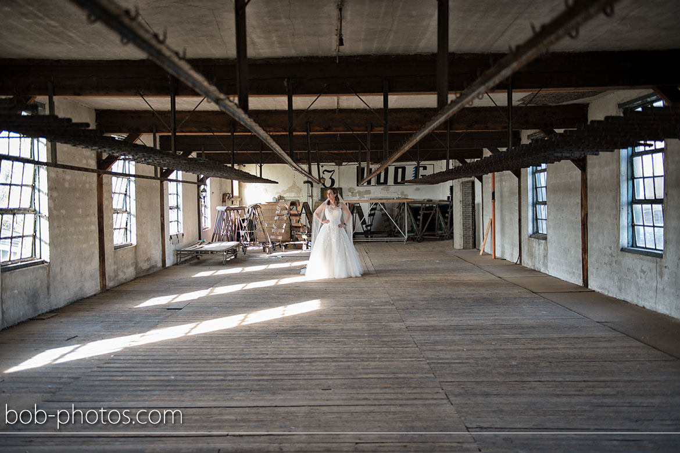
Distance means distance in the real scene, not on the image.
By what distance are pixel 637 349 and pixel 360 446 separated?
10.8ft

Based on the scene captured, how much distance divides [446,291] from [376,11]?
199 inches

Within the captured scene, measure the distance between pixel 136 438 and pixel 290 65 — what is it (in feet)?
13.9

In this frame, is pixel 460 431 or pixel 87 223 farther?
pixel 87 223

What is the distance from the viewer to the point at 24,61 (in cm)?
552

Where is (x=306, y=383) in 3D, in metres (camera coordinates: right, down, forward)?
(-0.28, 1.30, 3.92)

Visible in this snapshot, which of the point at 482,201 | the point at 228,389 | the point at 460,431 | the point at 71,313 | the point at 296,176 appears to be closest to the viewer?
the point at 460,431

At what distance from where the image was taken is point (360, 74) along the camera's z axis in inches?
220

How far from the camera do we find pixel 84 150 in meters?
7.98

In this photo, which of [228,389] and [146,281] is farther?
[146,281]

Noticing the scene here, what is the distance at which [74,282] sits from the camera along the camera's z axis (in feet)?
24.7

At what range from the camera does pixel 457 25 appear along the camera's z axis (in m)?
4.62

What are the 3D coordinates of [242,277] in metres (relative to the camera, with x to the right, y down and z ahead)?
(-2.06, 1.07, 9.94)

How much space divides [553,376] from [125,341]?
14.3 ft

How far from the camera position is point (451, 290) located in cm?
812

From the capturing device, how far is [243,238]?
17.6 meters

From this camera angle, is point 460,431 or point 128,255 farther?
point 128,255

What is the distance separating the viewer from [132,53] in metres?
5.34

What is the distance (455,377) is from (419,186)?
17.4 m

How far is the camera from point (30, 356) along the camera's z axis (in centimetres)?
473

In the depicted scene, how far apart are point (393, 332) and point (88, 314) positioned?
14.2ft

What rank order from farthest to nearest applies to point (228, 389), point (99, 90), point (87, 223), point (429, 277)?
point (429, 277) → point (87, 223) → point (99, 90) → point (228, 389)

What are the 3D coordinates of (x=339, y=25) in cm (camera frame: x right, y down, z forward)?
(-1, -193, 452)
